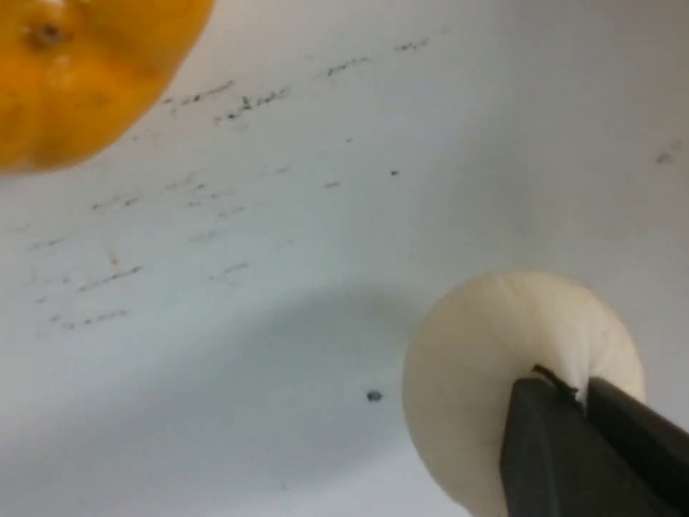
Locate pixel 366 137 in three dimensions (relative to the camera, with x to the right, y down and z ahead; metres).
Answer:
(0.005, -0.030, 0.160)

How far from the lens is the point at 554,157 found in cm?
16.4

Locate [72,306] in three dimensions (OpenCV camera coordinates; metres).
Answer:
(-0.072, 0.013, 0.168)

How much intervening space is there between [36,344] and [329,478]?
0.294ft

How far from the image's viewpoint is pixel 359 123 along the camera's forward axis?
15.9 centimetres

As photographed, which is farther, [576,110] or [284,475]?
[284,475]

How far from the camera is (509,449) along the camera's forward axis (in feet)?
0.379

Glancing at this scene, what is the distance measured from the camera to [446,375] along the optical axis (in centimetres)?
12.8

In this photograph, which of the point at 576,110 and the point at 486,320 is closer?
the point at 486,320

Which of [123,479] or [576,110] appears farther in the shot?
[123,479]

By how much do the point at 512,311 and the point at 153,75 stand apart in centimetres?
7.9

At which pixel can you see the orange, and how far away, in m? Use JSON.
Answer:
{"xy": [24, 80], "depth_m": 0.097}

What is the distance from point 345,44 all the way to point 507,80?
0.130 ft

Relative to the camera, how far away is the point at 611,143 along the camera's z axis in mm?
164

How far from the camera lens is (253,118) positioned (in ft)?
0.516

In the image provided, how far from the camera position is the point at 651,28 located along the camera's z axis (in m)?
0.157

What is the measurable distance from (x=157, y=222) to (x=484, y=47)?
0.296ft

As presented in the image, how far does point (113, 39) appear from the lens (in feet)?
0.338
